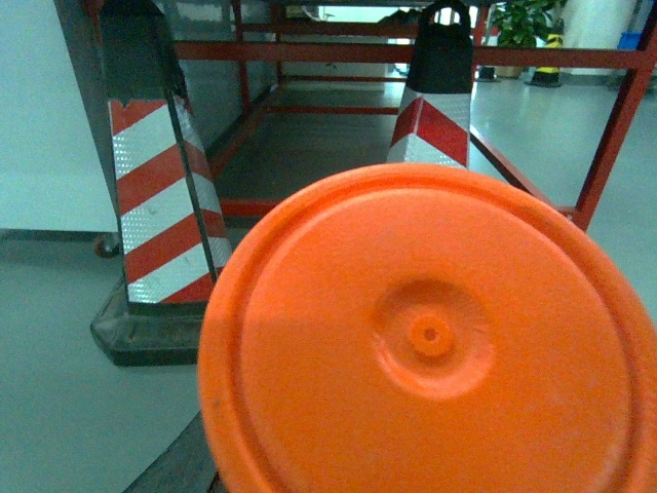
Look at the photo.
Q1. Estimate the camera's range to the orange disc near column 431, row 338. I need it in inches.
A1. 2.9 in

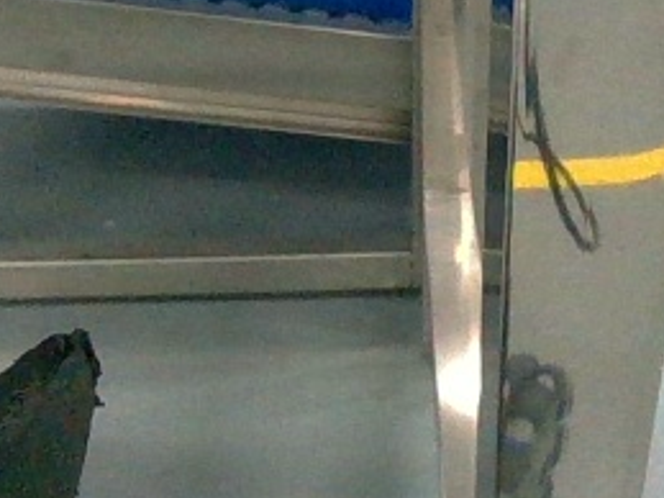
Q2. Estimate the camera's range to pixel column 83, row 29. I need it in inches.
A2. 33.2 in

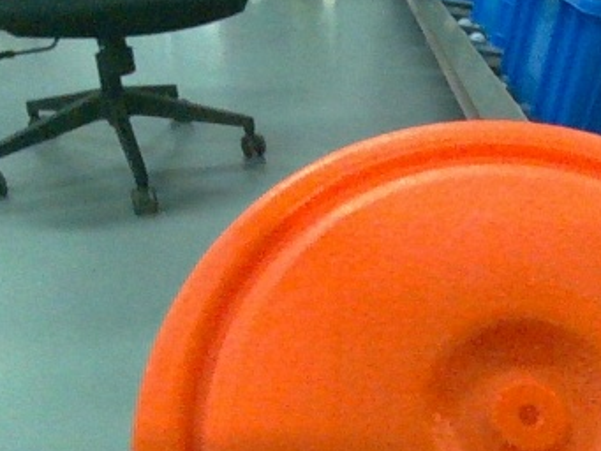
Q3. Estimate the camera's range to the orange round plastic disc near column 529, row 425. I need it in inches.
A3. 2.7 in

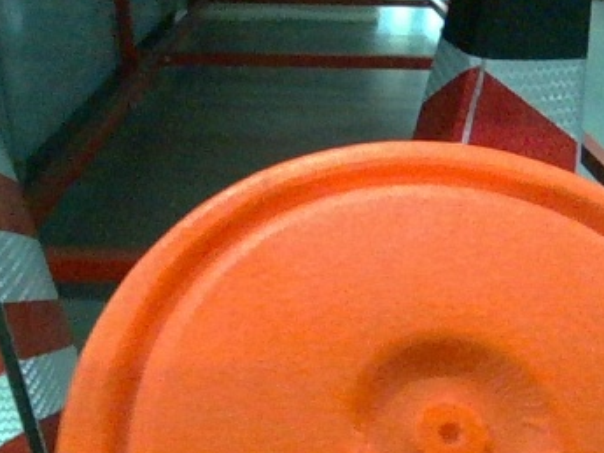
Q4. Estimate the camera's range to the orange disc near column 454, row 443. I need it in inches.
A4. 2.9 in

